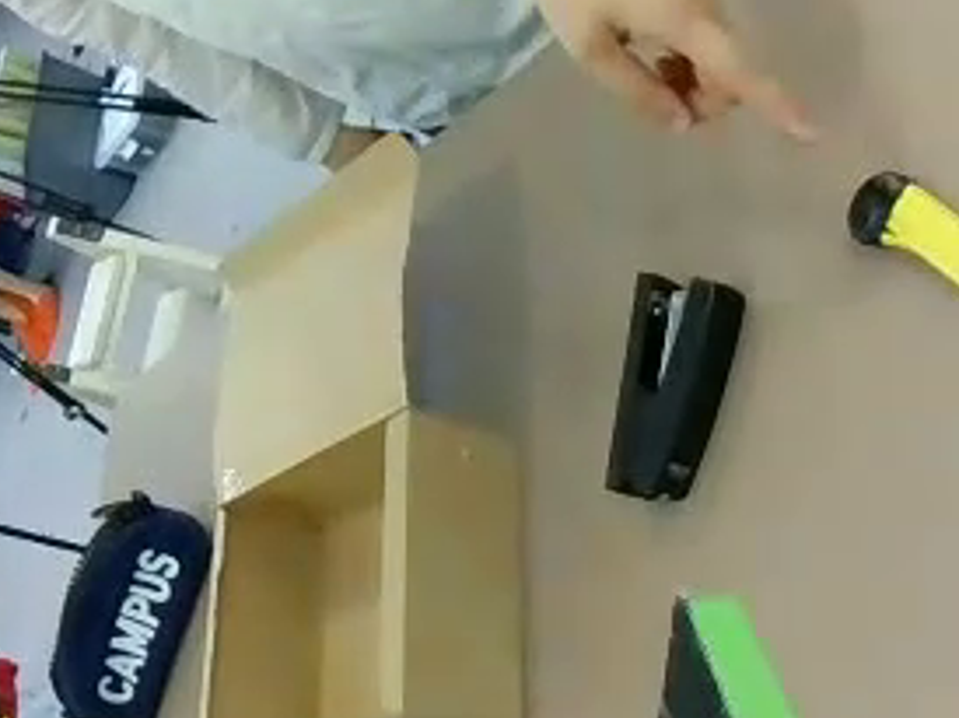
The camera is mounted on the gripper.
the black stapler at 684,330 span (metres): 0.111
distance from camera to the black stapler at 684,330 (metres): 0.631
